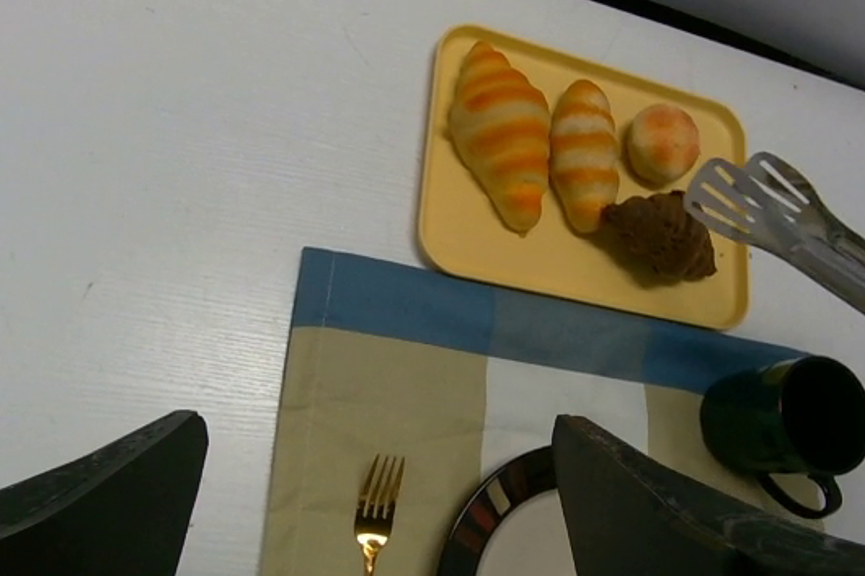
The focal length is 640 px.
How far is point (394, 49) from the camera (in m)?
0.515
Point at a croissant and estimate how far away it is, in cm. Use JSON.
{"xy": [500, 115], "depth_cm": 47.6}
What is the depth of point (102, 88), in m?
0.443
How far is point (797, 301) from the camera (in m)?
0.589
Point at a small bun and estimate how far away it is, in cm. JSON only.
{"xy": [663, 147], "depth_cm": 53.2}
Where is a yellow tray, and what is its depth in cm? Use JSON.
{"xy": [464, 237], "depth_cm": 49.9}
